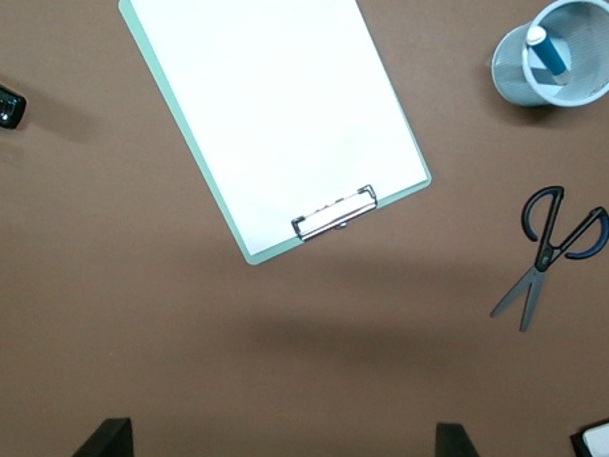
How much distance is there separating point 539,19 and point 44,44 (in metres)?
0.49

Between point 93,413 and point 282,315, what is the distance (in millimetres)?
262

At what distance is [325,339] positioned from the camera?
1.913 feet

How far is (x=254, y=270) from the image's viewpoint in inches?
22.70

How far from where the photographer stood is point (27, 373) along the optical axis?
614 millimetres

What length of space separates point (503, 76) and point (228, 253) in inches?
13.32

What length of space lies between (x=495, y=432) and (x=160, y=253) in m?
0.44

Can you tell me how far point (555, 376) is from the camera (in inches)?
22.45

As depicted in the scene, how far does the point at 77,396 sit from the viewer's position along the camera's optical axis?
61.4 centimetres

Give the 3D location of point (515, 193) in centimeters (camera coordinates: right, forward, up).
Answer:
(22.6, 54.4, 3.7)

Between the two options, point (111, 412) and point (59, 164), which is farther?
point (111, 412)

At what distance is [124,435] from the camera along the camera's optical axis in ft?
0.48

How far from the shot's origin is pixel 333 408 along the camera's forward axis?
59.5 centimetres

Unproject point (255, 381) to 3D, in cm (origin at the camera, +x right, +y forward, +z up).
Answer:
(-5.6, 59.6, -18.0)

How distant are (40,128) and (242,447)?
42.9 centimetres

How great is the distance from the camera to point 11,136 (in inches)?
22.52

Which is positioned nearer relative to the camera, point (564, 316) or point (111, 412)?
point (564, 316)

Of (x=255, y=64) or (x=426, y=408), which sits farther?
(x=426, y=408)

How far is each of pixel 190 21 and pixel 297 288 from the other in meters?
0.30

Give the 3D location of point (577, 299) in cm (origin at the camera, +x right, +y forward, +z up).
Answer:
(30.4, 55.6, -7.9)

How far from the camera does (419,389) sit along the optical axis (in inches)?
23.00
